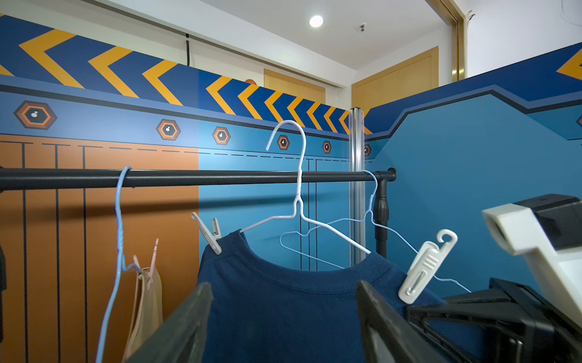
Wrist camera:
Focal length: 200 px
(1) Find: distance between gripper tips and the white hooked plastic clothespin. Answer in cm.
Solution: I'd put it at 16.6 cm.
